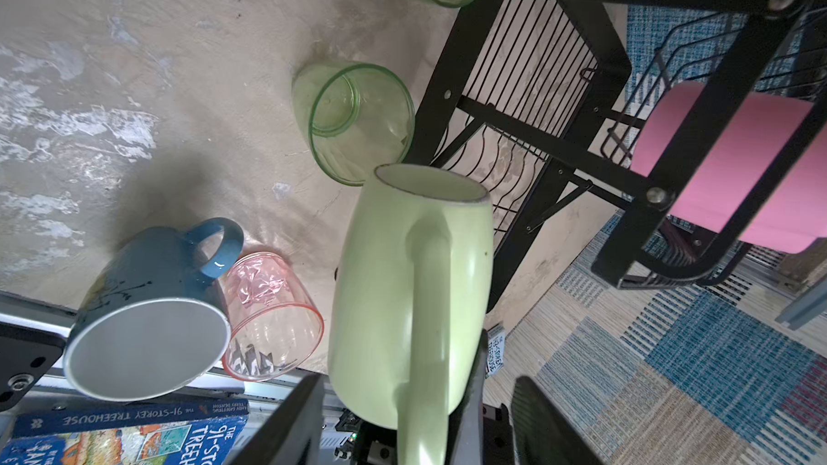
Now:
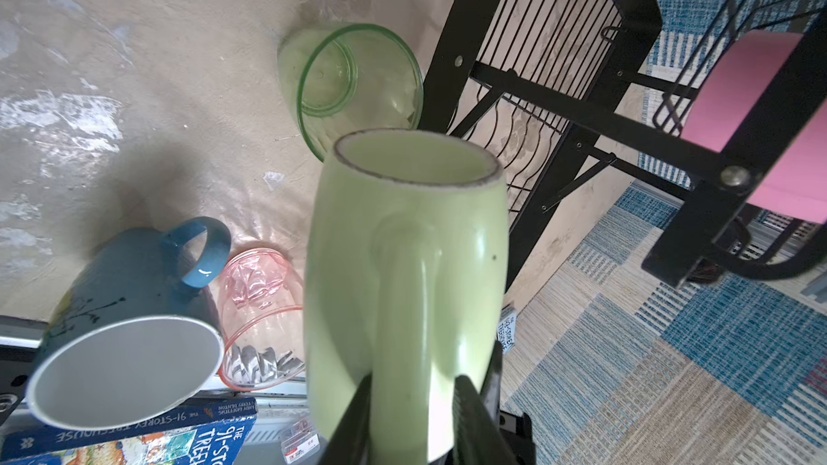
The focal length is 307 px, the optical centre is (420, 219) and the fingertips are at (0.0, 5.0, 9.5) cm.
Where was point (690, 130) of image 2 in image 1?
[635, 158]
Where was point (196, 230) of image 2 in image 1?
[212, 229]
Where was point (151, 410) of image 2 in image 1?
[161, 389]
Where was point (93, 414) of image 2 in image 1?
[116, 384]
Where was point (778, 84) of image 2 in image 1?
[687, 124]
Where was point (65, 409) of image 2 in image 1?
[93, 376]
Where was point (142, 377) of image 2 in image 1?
[155, 357]
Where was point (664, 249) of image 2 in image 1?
[606, 254]
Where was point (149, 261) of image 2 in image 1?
[171, 253]
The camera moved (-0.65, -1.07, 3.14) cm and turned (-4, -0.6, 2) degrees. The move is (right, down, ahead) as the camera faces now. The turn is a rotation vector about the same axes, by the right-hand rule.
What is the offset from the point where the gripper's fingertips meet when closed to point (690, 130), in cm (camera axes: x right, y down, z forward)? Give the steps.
In image 1: (635, 158)
Lens distortion: small
Without the rotation = (635, 158) rotated by (4, 0.6, -2) degrees = (641, 127)
Shift in x = 641 − 690 = -49 px
Pixels from centre = 641 − 420 = 221 px
Depth = (focal length × move right − pixels from centre × move ahead) ÷ shift = (307 × (-0.65) − 221 × 3.14) ÷ (-49) = (-199.55 − 693.94) ÷ (-49) = -893.49 ÷ (-49) = 18.2 cm
Right of the camera ≈ 16.1 cm
Down from the camera ≈ -5.0 cm
From the fingertips = (right, down, depth) − fingertips = (16.1, -5.0, 18.2) − (0.0, 5.0, 9.5) = (16.1, -10.0, 8.7) cm
Between the fingers? no
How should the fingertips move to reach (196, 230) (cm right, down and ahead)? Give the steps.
In image 1: (212, 229)
Lens distortion: small
Without the rotation = (212, 229) rotated by (4, 0.6, -2) degrees = (217, 215)
Shift in x = 217 − 196 = 21 px
Pixels from centre = 217 − 420 = -203 px
Depth = (focal length × move right − pixels from centre × move ahead) ÷ shift = (307 × (-0.65) − (-203) × 3.14) ÷ 21 = (-199.55 − (-637.42)) ÷ 21 = 437.87 ÷ 21 = 20.9 cm
Right of the camera = (x − centre x) × depth ÷ focal length = (196 − 420) × 20.9 ÷ 307 = -15.2 cm
Down from the camera = (y − centre y) × depth ÷ focal length = (230 − 219) × 20.9 ÷ 307 = 0.7 cm
From the fingertips = (right, down, depth) − fingertips = (-15.2, 0.7, 20.9) − (0.0, 5.0, 9.5) = (-15.2, -4.3, 11.4) cm
Between the fingers? no
